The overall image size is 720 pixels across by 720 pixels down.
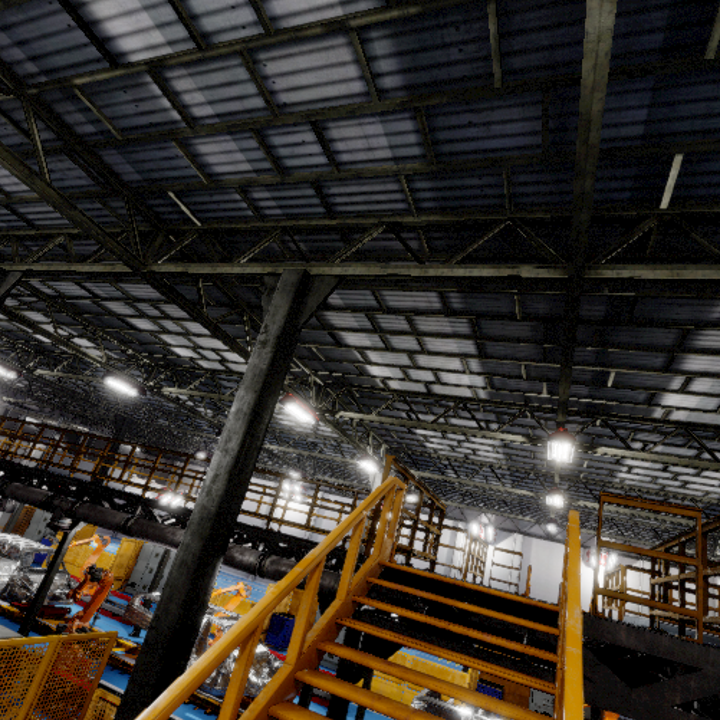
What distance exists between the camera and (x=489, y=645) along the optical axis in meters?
6.46

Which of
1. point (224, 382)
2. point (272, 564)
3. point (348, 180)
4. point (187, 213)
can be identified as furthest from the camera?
point (224, 382)

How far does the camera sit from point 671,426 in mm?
11294

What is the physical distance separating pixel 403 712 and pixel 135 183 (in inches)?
345

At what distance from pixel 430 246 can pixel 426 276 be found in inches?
57.0

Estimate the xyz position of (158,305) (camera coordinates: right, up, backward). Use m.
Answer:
(-5.62, 1.50, -13.32)

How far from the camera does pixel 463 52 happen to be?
4.86m

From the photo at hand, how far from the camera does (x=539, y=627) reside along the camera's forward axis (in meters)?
4.27

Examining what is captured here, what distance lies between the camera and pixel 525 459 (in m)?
18.1

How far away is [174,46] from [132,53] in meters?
0.66

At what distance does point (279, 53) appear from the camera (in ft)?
17.9

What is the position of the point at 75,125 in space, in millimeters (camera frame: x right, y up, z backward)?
(-4385, 3612, -7512)

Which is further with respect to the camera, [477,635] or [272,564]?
[272,564]

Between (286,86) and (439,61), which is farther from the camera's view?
(286,86)

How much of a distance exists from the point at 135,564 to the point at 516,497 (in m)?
20.0

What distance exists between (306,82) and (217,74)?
1.17m

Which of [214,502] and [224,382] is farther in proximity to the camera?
[224,382]

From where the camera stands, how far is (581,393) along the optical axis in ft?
37.2

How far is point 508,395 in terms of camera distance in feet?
41.7

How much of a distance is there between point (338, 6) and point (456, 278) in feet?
10.8

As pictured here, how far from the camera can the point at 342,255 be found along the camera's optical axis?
7.37 m

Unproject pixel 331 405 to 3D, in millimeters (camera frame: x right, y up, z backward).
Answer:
(-1081, -1858, -18200)

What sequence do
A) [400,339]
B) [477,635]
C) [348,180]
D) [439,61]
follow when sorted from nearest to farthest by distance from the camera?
[477,635]
[439,61]
[348,180]
[400,339]
